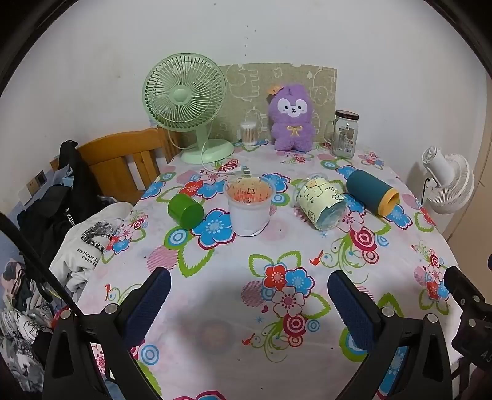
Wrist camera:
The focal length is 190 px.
Stretching a string straight from the camera to each, which of the green cup seen at column 185, row 210 or the cotton-swab jar needs less string?
the green cup
Were both items moved onto the same ray from the camera without changing their distances, which would be the occluded one, the translucent white cup seen at column 249, row 206 or the purple plush toy?
the purple plush toy
Suppose a depth sensor's output is colored so far things are bright and near things are dark. Which of the cotton-swab jar or the translucent white cup seen at column 249, row 206 shows up darker?
the translucent white cup
If the photo were flipped upside down, which of the cotton-swab jar or the translucent white cup seen at column 249, row 206 would end up nearer the bottom edge?
the cotton-swab jar
Would a line sliding down from the top of the photo reach the translucent white cup seen at column 249, row 206 before the green desk fan?
no
